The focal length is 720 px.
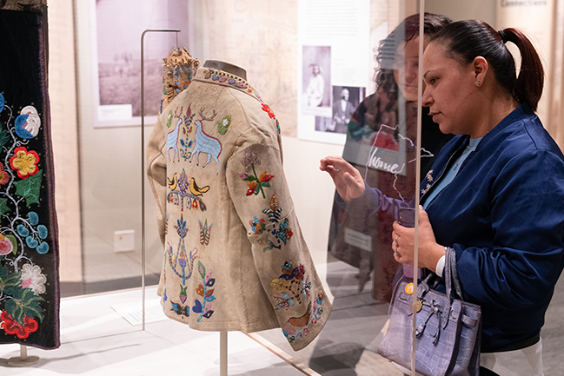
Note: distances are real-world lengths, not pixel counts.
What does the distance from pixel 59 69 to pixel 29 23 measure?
154mm

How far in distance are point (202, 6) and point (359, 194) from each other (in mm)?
656

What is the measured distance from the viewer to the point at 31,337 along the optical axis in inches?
67.4

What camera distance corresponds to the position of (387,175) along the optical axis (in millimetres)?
1731

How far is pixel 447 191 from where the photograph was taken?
1675 mm

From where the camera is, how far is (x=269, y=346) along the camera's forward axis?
1.99 metres

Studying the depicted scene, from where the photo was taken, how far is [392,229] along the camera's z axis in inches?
69.3

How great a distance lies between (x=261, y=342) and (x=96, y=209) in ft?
1.93

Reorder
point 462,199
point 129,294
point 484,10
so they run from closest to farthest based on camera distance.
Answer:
1. point 462,199
2. point 129,294
3. point 484,10

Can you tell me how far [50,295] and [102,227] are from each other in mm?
271

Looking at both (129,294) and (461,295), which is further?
(129,294)

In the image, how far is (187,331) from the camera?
1964mm

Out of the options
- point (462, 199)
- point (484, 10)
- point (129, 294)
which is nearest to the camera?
point (462, 199)

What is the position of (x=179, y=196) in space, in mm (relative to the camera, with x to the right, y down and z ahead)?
(-254, 22, 1782)

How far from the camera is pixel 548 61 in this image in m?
5.34

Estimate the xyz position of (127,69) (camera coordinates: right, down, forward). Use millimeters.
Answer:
(-410, -313, 1905)

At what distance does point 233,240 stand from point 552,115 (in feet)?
14.1

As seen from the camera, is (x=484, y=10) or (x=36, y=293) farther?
(x=484, y=10)

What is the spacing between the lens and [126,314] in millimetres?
1920

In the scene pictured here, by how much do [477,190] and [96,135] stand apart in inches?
39.4

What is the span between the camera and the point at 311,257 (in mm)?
1821

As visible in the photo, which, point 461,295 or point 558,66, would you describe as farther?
point 558,66

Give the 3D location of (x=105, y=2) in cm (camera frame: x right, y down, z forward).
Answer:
(-46, -48, 187)
